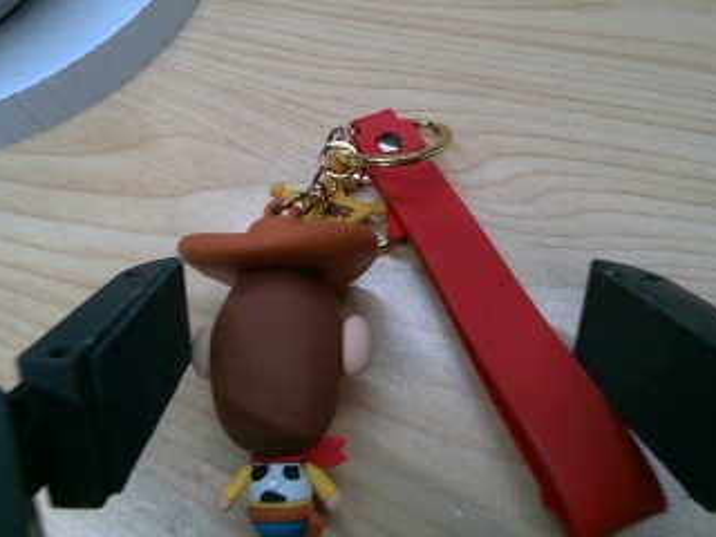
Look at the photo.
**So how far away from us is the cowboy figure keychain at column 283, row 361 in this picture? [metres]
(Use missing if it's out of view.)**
0.08

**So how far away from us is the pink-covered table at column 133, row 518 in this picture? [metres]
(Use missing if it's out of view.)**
missing

